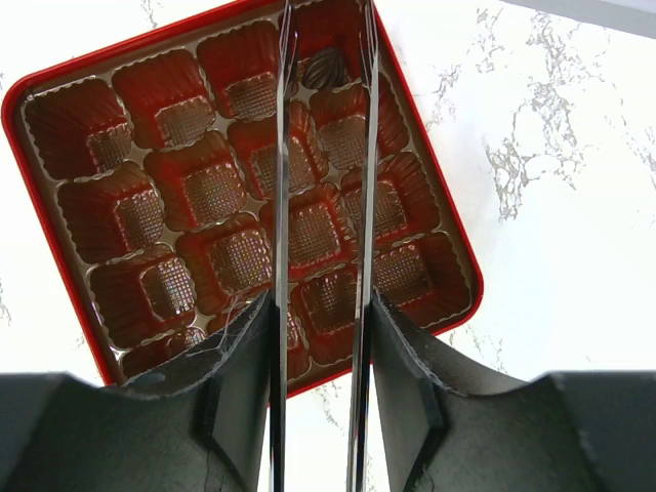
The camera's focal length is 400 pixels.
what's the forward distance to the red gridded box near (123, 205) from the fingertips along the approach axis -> That'd be 0.090 m.
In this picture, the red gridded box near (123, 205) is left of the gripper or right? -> I'm going with left.
